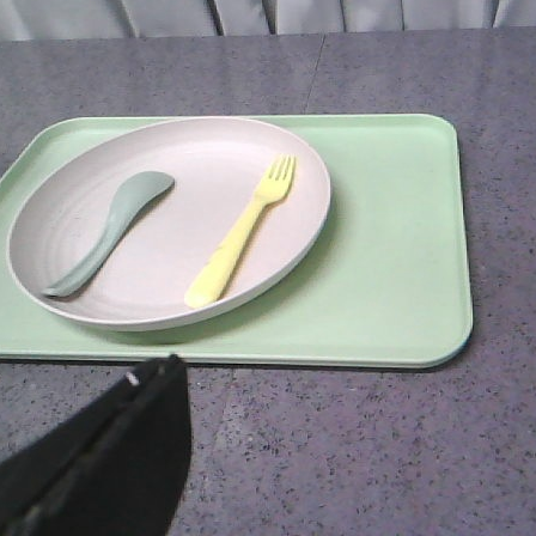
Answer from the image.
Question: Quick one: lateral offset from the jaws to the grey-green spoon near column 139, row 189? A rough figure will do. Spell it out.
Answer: Left by seventeen centimetres

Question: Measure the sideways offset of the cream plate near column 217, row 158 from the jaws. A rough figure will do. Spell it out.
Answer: Left by twelve centimetres

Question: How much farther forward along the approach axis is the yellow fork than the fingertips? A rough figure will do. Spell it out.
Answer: Thirty-five centimetres

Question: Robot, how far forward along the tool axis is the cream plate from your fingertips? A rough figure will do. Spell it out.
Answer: Thirty-nine centimetres

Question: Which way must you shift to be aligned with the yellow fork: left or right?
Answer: Left

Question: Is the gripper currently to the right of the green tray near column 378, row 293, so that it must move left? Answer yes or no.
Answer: No

